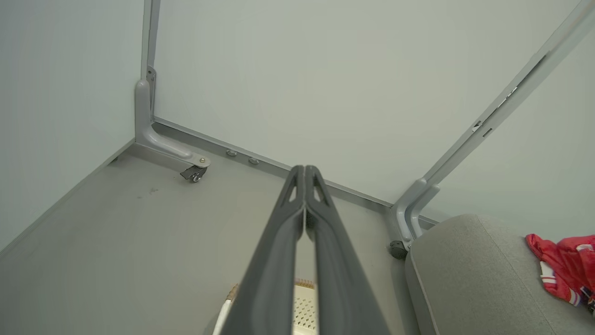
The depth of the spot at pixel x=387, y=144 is 29.0in.
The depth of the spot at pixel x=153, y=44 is 22.6in.
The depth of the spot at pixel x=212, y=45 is 22.8in.
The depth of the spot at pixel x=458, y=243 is 21.4in.
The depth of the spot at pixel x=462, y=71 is 23.5in.
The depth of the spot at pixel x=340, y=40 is 22.3in.
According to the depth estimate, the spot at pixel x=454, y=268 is 20.5in from the camera.
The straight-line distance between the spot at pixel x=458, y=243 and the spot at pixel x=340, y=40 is 22.7in.
